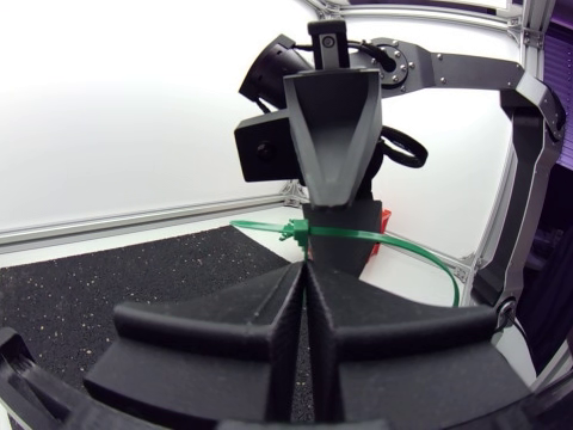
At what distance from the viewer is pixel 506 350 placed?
357 mm

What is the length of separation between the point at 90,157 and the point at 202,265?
357 mm

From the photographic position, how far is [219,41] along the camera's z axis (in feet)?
1.973

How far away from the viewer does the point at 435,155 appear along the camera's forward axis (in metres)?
0.701

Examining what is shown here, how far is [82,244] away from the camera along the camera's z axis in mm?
479

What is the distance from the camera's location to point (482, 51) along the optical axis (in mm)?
523

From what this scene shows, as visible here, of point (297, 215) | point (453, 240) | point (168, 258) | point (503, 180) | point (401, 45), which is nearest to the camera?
point (401, 45)

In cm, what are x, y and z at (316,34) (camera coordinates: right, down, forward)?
(1.5, -9.5, 11.9)

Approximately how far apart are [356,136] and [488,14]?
82.6 centimetres

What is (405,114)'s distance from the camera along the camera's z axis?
735mm

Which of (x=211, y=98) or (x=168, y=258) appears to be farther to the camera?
(x=211, y=98)

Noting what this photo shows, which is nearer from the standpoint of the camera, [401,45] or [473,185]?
[401,45]

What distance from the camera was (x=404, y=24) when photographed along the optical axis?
65.9 cm

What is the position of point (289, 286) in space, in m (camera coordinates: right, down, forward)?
(0.001, 0.020, 0.074)

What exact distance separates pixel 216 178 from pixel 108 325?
555 mm

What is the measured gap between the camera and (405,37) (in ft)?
2.202

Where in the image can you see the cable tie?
(346, 234)

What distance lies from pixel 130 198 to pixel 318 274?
2.153 feet
